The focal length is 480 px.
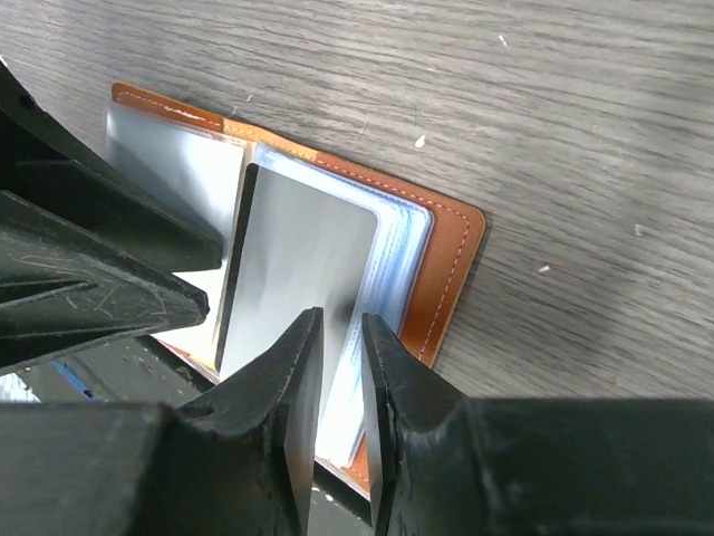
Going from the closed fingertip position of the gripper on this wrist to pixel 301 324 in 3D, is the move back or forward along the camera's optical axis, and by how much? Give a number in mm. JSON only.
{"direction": "back", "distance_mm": 19}

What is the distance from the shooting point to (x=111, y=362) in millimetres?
263

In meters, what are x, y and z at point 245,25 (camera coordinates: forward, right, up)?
(0.167, -0.039, 0.085)

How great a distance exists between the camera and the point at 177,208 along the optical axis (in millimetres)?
190

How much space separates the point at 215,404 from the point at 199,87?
0.147m

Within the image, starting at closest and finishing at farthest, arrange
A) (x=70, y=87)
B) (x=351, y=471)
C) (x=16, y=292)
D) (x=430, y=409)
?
(x=430, y=409)
(x=16, y=292)
(x=351, y=471)
(x=70, y=87)

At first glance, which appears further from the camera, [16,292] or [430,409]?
[16,292]

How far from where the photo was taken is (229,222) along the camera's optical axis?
178mm

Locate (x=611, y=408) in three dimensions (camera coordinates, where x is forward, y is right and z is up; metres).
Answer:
(0.034, 0.018, -0.010)

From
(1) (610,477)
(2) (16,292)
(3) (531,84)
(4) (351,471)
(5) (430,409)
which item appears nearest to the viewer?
(1) (610,477)

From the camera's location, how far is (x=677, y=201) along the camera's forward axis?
0.108m

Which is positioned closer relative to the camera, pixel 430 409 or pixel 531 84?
pixel 430 409

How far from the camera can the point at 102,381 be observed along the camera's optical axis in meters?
0.273

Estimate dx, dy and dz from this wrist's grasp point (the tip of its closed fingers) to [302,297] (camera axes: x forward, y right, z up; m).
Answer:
(0.017, -0.013, 0.007)

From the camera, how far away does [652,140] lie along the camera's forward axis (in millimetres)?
109

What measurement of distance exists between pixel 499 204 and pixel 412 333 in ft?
0.153

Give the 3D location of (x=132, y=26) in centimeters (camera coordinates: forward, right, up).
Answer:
(20.0, -9.5, 10.2)

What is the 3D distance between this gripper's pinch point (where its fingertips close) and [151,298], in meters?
0.061

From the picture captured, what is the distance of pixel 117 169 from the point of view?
0.659ft

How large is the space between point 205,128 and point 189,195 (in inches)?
1.04

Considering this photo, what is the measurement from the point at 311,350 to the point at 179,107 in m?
0.117

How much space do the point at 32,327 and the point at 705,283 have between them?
191 mm

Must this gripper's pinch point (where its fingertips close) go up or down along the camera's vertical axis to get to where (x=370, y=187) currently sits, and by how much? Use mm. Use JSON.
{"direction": "up", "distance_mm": 42}

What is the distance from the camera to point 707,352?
11.1 cm

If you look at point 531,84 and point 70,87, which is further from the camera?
point 70,87

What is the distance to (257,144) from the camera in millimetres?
168

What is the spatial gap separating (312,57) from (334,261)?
66mm
